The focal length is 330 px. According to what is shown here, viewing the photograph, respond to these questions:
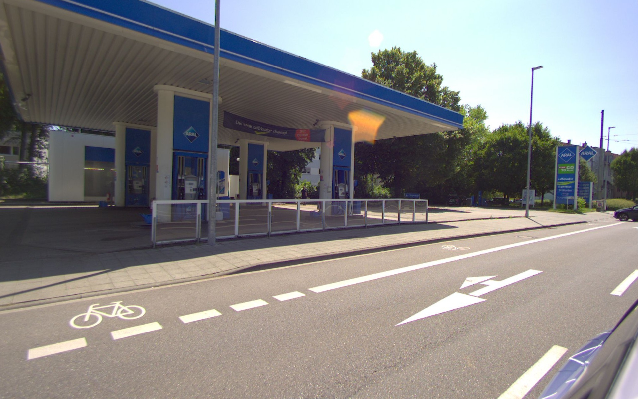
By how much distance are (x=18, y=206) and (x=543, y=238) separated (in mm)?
26600

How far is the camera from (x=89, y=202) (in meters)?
22.0

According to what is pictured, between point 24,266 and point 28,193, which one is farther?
point 28,193

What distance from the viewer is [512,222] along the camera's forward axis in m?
18.1

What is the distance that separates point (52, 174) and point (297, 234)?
19.1 m

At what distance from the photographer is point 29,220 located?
42.2ft

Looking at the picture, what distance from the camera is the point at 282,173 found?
129 feet

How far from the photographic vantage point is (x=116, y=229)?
10.7 m

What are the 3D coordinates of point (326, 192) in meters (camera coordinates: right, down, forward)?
(0.57, -0.18, 16.29)

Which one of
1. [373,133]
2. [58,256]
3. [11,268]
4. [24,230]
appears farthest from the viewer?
[373,133]

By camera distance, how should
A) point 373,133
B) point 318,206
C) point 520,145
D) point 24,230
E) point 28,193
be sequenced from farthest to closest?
point 520,145
point 28,193
point 373,133
point 318,206
point 24,230

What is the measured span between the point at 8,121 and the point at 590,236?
38355 millimetres

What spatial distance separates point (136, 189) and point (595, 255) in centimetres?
2045

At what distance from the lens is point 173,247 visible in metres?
7.96

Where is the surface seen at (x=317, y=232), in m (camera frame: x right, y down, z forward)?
(0.08, 1.17, 10.99)

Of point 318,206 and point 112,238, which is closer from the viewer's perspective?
point 112,238

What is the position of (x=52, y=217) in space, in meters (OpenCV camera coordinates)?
(-11.14, 0.90, 14.01)

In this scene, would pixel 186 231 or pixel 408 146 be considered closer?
pixel 186 231

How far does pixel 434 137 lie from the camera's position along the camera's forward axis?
3023 centimetres

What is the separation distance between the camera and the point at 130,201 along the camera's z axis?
18.8 m

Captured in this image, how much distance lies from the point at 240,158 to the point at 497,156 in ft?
112

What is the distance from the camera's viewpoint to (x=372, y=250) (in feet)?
29.2

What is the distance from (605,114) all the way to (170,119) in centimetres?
4506
